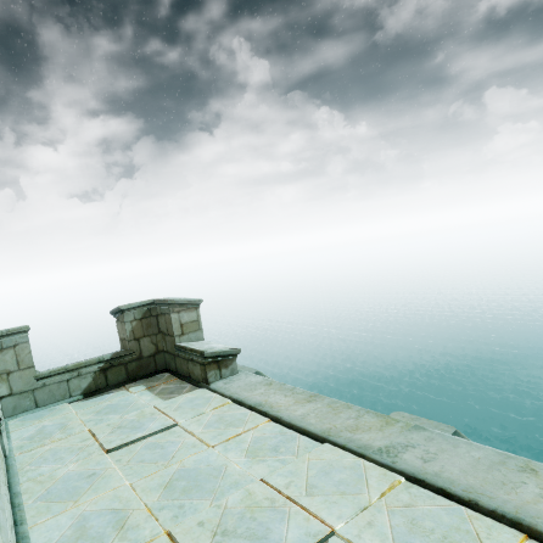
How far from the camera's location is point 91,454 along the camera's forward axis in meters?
4.13

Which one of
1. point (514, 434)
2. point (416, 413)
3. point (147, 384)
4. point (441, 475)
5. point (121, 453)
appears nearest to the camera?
point (441, 475)

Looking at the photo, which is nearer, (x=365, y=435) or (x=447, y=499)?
(x=447, y=499)

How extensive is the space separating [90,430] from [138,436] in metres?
0.83

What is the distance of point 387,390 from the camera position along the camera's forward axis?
78228mm

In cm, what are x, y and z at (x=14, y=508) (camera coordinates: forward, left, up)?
(316, 234, -217)

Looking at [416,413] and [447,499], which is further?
[416,413]

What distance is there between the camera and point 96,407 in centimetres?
561

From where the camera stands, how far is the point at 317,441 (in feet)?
13.0

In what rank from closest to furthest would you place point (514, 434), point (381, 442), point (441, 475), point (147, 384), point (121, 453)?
point (441, 475) → point (381, 442) → point (121, 453) → point (147, 384) → point (514, 434)

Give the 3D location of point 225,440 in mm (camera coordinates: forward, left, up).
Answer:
(4174, 523, -1902)

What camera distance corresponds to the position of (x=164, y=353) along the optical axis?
7047mm

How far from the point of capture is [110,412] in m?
5.35

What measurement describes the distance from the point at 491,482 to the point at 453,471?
26 centimetres

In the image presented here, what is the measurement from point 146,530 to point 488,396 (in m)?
82.8

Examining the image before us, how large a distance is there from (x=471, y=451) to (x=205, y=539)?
2.35 m

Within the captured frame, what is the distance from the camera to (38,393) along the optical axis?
18.8 ft

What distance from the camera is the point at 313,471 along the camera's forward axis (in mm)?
3399

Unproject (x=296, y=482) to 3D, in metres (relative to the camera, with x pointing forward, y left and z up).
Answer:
(3.26, -0.20, -1.83)

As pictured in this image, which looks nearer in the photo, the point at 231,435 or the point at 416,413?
the point at 231,435

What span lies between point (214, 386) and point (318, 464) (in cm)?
262

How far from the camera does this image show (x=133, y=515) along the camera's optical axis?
9.81 feet

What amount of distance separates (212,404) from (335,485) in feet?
7.86
